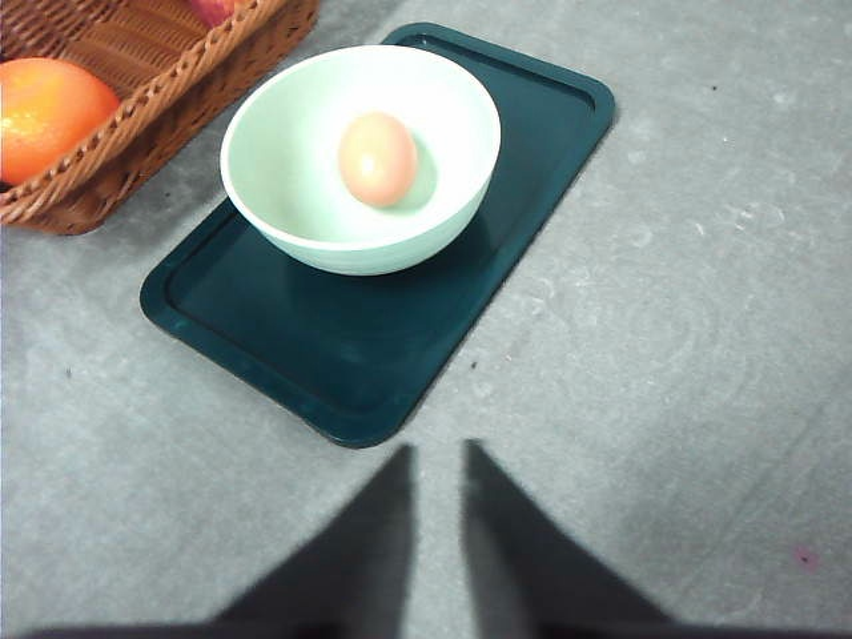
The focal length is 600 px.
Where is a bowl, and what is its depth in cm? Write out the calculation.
Location: (282, 180)
Opposite edges: (236, 114), (482, 196)
Apparent size = √((482 - 236)² + (196 - 114)²) = 259 px
Real size ≈ 12.7 cm
Distance from the camera = focal length · real size / apparent size = 600 · 12.7 / 259 = 29.4 cm
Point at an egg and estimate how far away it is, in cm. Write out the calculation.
Location: (377, 153)
Opposite edges: (378, 112), (378, 207)
Apparent size = 207 - 112 = 95 px
Real size ≈ 5.0 cm
Distance from the camera = focal length · real size / apparent size = 600 · 5.0 / 95 = 31.6 cm
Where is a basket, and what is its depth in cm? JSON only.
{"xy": [176, 72], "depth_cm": 32.3}
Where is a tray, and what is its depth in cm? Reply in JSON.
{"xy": [348, 352], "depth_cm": 29.9}
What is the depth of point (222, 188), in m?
0.36
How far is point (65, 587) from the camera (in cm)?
25.8
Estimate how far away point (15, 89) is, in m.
0.31
